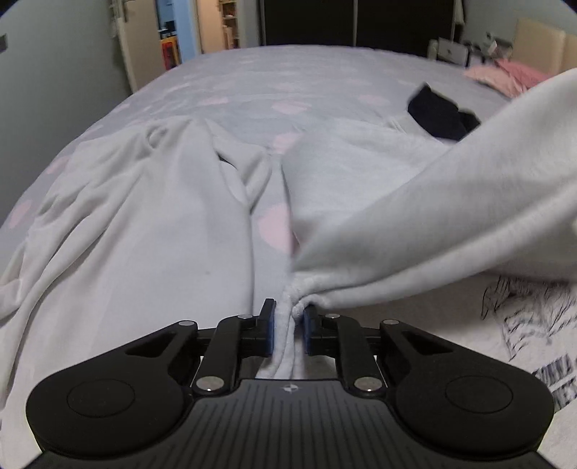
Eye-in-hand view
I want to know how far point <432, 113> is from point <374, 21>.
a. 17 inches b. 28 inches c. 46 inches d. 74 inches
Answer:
d. 74 inches
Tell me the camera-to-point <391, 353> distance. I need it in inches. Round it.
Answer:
3 inches
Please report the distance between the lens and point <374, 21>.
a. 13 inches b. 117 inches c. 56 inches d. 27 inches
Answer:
c. 56 inches
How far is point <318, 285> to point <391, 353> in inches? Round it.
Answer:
3 inches
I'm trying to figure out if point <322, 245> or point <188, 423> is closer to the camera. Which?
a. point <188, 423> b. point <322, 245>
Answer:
a. point <188, 423>
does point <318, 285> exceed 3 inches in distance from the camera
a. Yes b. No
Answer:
a. Yes
